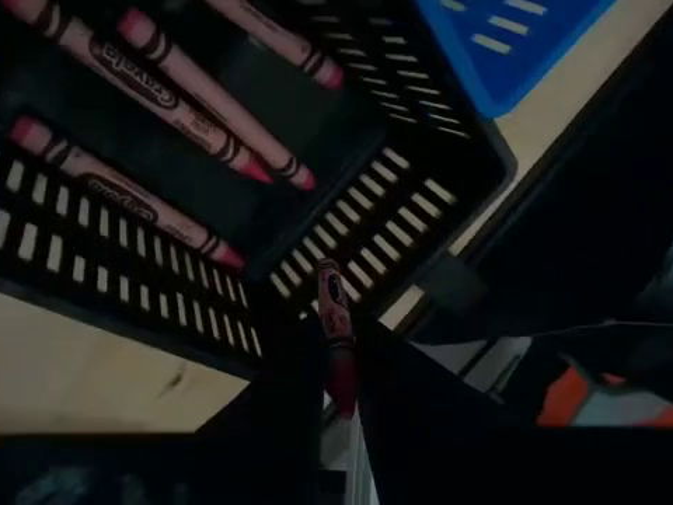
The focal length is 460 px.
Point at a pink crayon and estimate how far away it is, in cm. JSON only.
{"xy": [32, 135], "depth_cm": 12.7}
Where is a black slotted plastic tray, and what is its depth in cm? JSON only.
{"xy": [410, 167], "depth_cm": 17.3}
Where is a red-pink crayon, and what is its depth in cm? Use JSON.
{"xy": [63, 28], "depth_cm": 11.7}
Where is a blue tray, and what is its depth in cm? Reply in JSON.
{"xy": [506, 39], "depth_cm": 13.5}
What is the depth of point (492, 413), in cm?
6.1
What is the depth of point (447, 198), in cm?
16.1
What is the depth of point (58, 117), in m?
0.132
